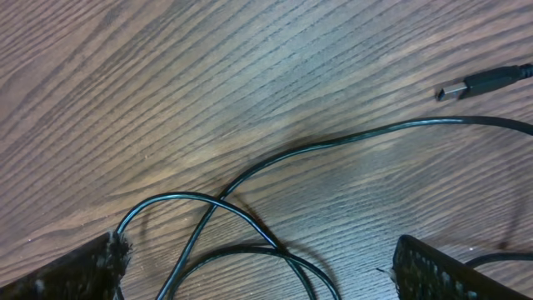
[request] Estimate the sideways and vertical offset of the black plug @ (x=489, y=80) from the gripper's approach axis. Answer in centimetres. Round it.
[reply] It's 14 centimeters to the right and 4 centimeters up.
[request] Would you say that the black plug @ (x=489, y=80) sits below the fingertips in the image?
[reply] No.
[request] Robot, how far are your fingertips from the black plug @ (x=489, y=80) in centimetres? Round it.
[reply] That's about 17 centimeters.
